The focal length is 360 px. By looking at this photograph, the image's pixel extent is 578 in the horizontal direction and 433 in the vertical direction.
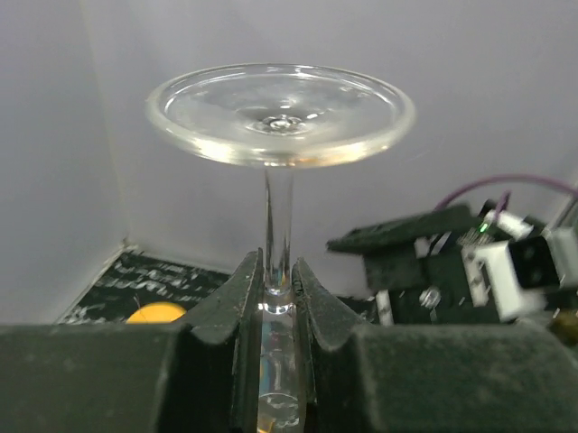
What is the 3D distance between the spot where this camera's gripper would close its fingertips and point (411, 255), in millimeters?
197

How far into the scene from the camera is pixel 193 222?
94.2 centimetres

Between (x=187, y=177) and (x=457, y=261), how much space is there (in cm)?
70.2

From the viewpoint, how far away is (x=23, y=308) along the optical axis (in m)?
0.718

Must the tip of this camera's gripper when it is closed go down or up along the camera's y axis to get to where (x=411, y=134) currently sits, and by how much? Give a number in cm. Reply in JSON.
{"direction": "up", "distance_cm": 18.2}

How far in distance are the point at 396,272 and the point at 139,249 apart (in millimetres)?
878

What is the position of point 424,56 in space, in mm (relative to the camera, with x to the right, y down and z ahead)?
(244, -280, 605)

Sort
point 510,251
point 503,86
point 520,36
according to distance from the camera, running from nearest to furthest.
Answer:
point 510,251 → point 520,36 → point 503,86

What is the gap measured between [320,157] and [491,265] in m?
0.254

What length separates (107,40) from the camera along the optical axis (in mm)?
719

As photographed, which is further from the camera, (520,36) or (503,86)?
(503,86)

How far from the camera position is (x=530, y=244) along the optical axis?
0.256 meters

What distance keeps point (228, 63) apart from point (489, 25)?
0.456 m

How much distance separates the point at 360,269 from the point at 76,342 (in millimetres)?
909

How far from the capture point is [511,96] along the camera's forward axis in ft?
2.003

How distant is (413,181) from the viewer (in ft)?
2.428

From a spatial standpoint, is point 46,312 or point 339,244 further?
point 46,312

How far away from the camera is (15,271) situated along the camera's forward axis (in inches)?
27.19

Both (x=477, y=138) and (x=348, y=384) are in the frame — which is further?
(x=477, y=138)

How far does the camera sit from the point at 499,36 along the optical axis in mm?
569

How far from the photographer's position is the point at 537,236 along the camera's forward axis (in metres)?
0.251

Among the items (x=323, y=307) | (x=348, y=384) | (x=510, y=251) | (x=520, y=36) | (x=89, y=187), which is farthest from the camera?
(x=89, y=187)

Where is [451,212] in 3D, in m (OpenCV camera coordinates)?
(0.136, -0.005, 0.284)

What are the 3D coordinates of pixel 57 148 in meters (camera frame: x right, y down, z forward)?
(-0.470, -0.147, 0.732)

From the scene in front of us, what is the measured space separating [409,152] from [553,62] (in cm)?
26.2

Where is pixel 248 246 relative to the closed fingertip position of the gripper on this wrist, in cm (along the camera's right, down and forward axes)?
(-8.7, 5.5, 79.0)

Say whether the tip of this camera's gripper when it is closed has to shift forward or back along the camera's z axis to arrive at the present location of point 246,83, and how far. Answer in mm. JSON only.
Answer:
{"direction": "back", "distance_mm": 36}
